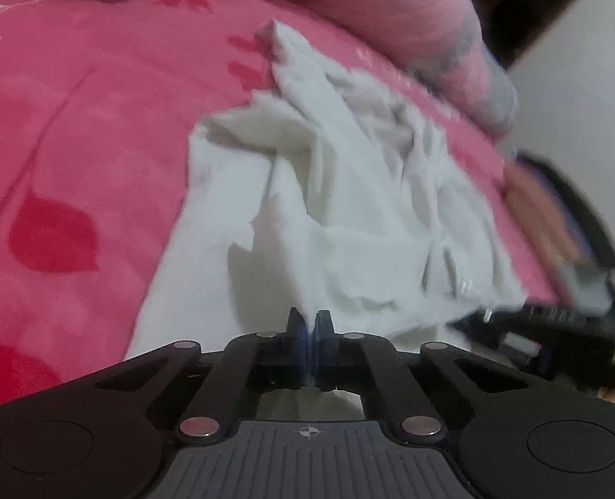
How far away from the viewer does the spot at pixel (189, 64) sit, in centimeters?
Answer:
29.8 centimeters
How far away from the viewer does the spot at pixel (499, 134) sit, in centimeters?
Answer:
109.4 centimeters
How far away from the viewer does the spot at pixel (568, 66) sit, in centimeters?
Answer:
145.5 centimeters
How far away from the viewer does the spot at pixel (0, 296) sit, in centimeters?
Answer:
10.2 centimeters
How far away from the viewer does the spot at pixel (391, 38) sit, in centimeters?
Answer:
72.4 centimeters
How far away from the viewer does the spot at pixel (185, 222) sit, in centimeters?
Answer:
18.2 centimeters
